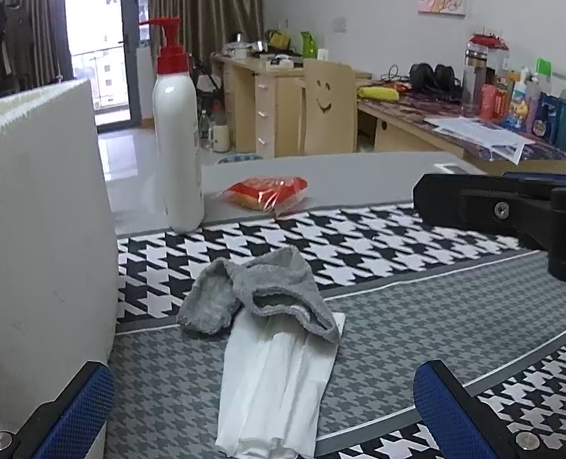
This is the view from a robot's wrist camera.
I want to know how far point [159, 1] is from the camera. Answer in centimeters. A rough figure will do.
That's 289 cm.
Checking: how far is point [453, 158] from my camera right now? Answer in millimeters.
Close to 583 mm.
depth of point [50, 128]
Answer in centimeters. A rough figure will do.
Close to 13 cm.
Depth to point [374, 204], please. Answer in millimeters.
Its depth is about 404 mm.
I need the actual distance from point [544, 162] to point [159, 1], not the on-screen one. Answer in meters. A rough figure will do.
Roughly 3.52 m.
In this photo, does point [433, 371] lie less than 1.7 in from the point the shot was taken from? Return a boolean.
false
